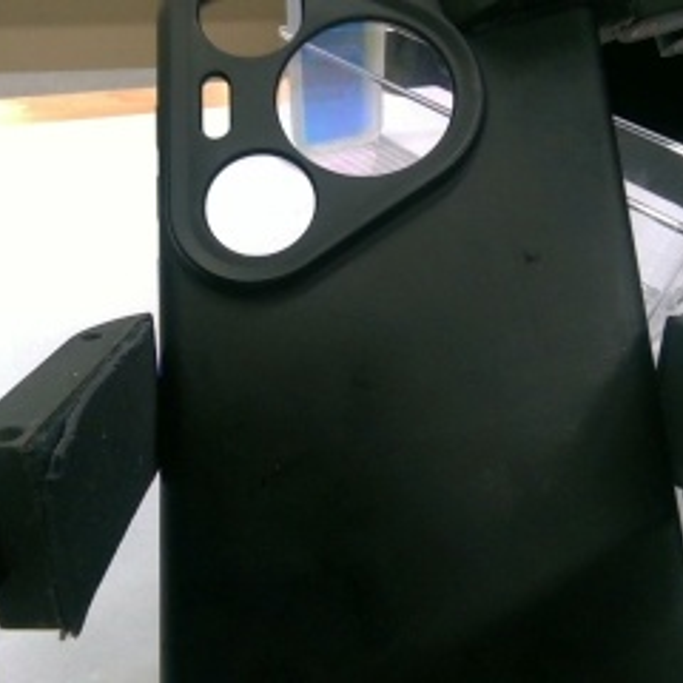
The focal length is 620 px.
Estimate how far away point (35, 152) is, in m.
0.344
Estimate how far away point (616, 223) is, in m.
0.097
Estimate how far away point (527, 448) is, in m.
0.090
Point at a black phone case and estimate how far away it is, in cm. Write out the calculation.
Location: (422, 530)
Opposite edges: (163, 341), (647, 341)
Size in pixels = 647 - 163 = 484 px
True size ~ 7.5 cm
Depth = focal length * true size / size in pixels = 620 * 7.5 / 484 = 9.6 cm
